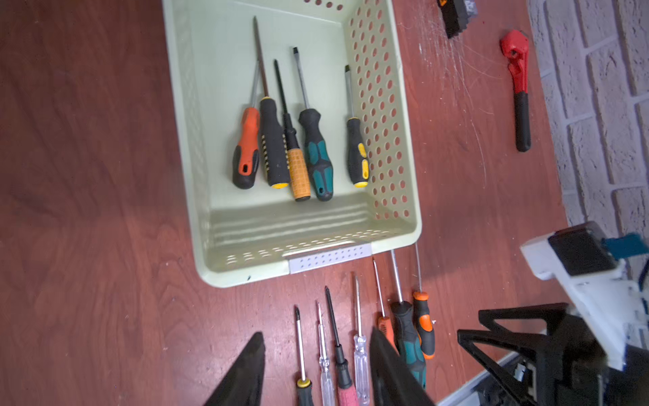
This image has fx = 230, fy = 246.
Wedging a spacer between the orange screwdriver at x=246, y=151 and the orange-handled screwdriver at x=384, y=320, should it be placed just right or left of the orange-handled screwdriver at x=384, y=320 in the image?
left
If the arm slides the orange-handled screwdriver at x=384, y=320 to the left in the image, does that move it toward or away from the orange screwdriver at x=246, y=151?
toward
